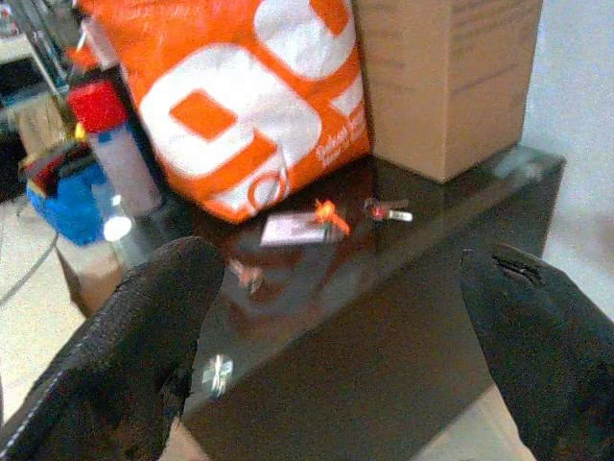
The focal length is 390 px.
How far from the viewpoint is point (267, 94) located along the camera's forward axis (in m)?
0.499

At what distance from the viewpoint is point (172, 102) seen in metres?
0.479

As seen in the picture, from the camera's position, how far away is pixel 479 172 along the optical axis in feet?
1.864

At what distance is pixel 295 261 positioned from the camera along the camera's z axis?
1.616ft

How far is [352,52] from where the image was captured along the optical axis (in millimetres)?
536

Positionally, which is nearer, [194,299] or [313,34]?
[194,299]

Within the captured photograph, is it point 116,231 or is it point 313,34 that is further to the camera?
point 116,231

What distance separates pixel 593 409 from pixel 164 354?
0.071 meters

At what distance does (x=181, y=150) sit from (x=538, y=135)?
0.525 meters

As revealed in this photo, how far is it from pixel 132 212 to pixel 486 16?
58.3cm

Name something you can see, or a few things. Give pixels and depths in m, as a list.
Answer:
- white tag [288, 229]: 0.540 m

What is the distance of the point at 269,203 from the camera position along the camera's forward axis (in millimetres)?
582

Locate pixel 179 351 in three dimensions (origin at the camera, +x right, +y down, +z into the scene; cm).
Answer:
(-2.5, 2.4, 7.6)

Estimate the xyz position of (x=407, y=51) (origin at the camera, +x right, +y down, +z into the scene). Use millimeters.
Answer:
(128, -233, 506)

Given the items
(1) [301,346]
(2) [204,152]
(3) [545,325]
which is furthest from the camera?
(2) [204,152]

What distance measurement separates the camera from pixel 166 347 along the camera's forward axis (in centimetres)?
7.2

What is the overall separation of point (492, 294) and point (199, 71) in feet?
1.511

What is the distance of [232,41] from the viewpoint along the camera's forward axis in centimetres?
45.5
